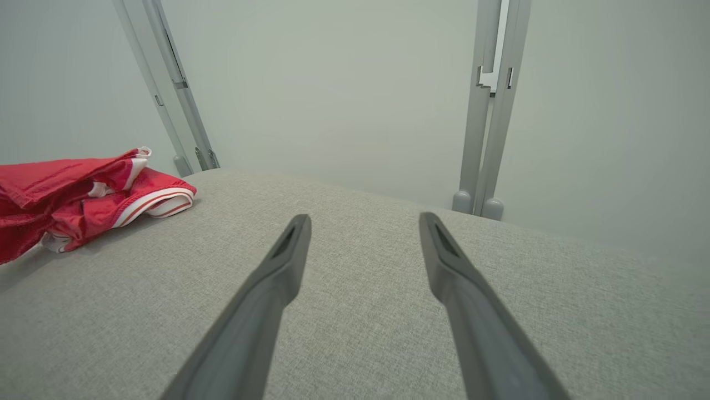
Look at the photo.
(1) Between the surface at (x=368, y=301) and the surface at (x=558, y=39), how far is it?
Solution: Approx. 48.9 cm.
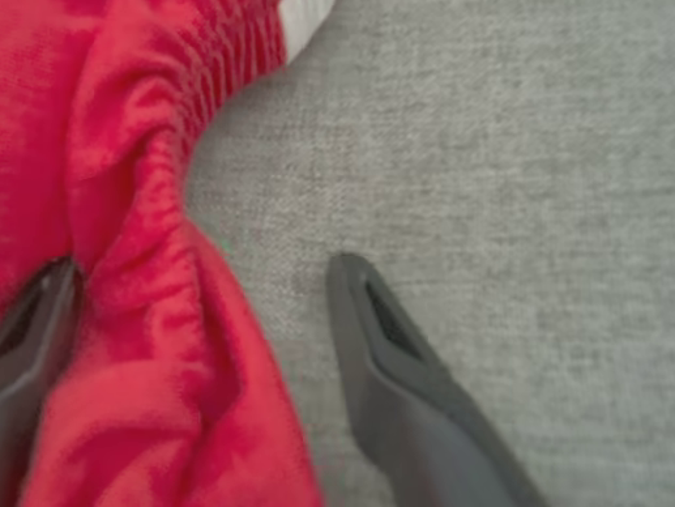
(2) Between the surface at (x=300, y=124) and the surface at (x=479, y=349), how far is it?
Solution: Approx. 4.6 cm.
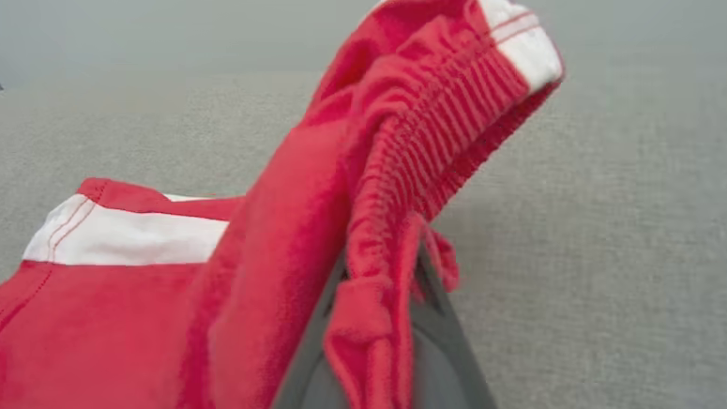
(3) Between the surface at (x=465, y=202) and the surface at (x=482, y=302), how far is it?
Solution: Approx. 5.8 cm.
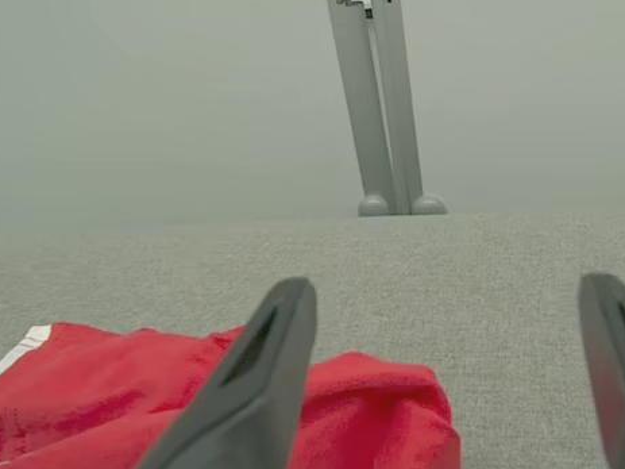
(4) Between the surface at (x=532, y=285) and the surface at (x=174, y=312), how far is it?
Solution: Approx. 21.5 cm.
